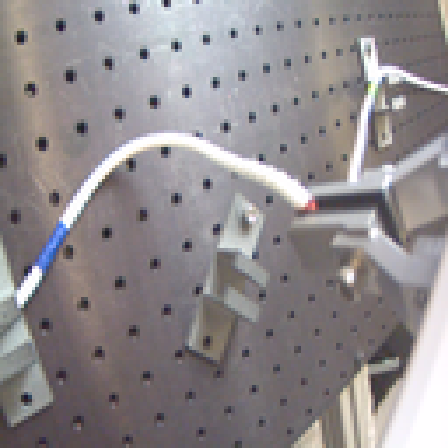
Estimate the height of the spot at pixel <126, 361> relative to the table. approx. 0.000 m
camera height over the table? approx. 0.216 m
